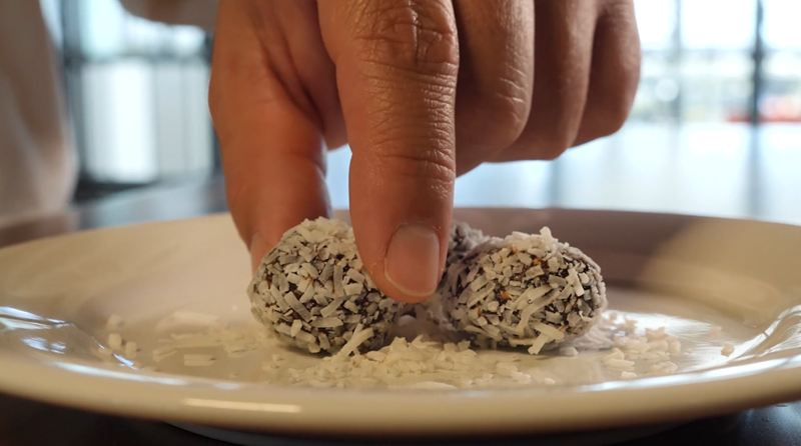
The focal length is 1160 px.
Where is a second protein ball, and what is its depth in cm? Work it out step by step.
Location: (524, 292)
Opposite edges: (442, 296), (604, 288)
Size in the image = sqrt((604 - 442)^2 + (296 - 288)^2) = 162 px
True size: about 3.0 cm
Distance = focal length * true size / size in the image = 1160 * 3.0 / 162 = 21.5 cm
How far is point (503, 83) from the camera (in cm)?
25.1
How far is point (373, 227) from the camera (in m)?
0.206
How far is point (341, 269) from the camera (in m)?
0.213
